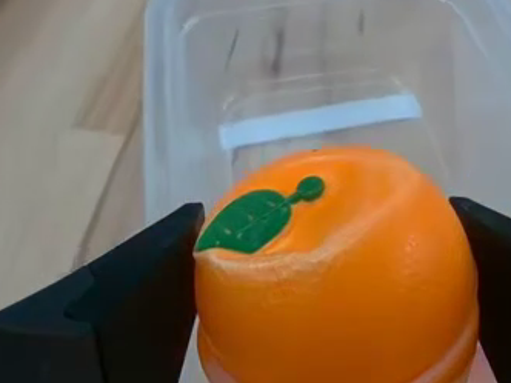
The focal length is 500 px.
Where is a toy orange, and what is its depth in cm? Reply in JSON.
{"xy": [339, 282], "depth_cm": 7.2}
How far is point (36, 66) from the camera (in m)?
0.216
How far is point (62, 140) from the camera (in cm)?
19.5
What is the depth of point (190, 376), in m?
0.147
